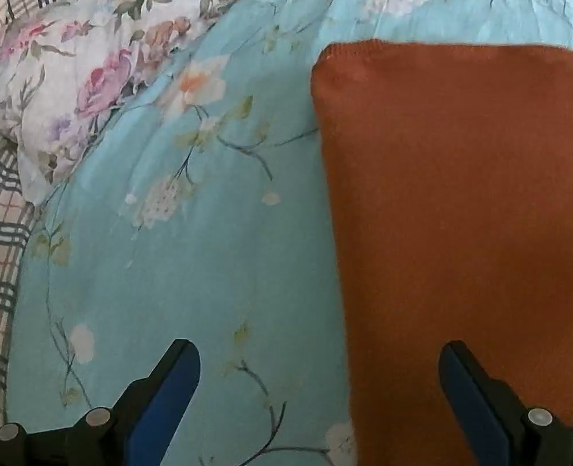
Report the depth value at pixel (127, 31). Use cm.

About 38.6 centimetres.

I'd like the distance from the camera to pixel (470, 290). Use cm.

About 14.0 centimetres.

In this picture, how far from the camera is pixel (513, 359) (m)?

About 0.119 metres.

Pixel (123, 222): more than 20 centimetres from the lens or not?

Yes.

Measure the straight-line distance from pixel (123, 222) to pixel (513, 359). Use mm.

About 302 millimetres.

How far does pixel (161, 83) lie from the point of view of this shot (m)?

About 0.389 metres.

